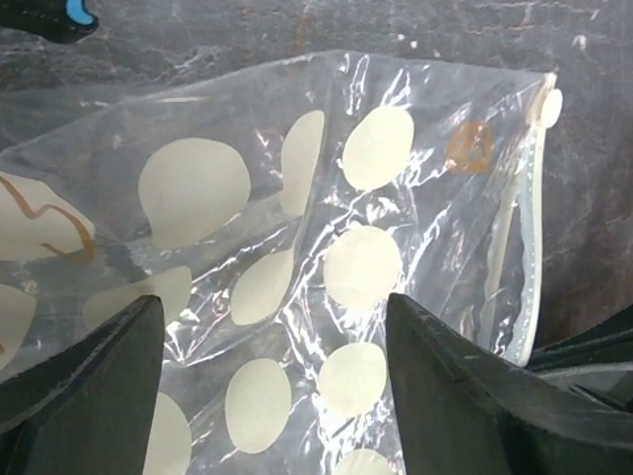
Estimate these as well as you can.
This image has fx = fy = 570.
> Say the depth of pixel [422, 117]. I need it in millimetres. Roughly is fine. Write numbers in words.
Two hundred nineteen millimetres.
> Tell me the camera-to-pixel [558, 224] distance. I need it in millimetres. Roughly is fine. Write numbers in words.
Three hundred two millimetres.
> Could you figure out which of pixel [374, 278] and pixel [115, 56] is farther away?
Pixel [374, 278].
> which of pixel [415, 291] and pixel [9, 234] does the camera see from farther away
Pixel [415, 291].
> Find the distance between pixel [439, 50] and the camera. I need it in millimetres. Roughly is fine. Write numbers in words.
Two hundred twenty-seven millimetres.
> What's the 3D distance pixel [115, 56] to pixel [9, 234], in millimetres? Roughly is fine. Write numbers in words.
Fifty-four millimetres.
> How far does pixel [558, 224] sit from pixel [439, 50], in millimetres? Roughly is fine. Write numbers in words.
One hundred twenty-six millimetres.
